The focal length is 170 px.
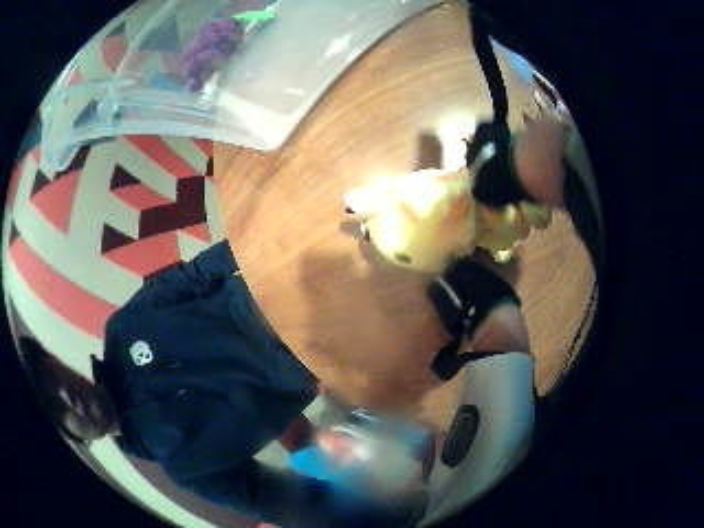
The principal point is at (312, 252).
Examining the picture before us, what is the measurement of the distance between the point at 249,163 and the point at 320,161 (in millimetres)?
91

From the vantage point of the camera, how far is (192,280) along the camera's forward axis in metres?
0.39

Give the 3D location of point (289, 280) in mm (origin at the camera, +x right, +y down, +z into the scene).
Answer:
(-24, 30, 178)

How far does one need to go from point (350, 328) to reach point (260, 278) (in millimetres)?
118

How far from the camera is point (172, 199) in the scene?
1132mm

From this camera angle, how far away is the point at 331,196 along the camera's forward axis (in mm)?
137

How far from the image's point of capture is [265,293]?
20.3 centimetres

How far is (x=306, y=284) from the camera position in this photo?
16.8 centimetres

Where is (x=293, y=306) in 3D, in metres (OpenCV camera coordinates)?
(-0.020, 0.060, 0.184)

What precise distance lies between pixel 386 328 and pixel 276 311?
0.13 metres

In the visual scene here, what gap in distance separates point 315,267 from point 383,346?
99 millimetres

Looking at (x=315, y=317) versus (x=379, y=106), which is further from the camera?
(x=315, y=317)

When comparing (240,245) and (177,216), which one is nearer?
(240,245)

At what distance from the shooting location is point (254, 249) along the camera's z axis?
196 millimetres

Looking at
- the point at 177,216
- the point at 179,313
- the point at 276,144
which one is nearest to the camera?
the point at 276,144

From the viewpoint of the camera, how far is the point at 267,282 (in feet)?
0.65

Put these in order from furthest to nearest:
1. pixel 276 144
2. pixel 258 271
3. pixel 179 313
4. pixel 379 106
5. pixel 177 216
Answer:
pixel 177 216, pixel 179 313, pixel 258 271, pixel 276 144, pixel 379 106

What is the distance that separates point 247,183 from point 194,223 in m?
1.41

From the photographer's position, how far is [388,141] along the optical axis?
0.345 feet

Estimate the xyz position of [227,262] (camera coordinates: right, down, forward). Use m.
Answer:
(-0.215, 0.026, 0.406)

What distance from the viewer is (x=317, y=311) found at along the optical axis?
168 mm

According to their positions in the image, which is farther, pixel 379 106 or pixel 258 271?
pixel 258 271

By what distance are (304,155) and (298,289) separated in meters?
0.13
